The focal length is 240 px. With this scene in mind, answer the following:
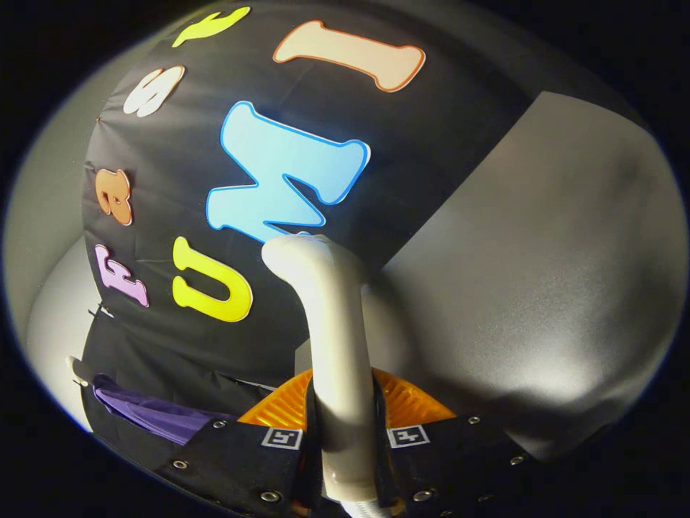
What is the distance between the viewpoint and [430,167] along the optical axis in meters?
0.401

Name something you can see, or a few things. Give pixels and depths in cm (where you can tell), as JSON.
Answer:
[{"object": "booth wall", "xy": [452, 137], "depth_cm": 36.1}, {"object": "garment steamer", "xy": [336, 346]}, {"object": "ribbed hose", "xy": [368, 509]}, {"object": "plain grey wall", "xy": [566, 237]}]

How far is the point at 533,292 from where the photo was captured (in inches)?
4.00

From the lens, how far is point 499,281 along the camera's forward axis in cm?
12.8

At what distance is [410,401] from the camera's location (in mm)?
93

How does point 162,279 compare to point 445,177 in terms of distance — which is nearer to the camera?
point 445,177

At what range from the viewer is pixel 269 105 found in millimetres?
340

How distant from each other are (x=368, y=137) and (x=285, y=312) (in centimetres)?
55.3

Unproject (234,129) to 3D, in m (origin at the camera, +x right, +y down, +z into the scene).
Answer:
(-0.218, -0.297, 0.364)

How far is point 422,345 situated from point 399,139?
393 mm

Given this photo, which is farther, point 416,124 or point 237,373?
point 237,373

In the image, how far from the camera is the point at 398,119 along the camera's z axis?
354 mm

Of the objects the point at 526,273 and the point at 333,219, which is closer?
the point at 526,273

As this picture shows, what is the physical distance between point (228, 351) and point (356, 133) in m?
0.939

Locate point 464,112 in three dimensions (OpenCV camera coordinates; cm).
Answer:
(23.1, -32.9, 32.6)

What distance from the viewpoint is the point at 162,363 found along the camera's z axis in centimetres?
79.8

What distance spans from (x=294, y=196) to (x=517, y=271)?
1.379 ft

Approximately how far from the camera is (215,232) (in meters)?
0.512
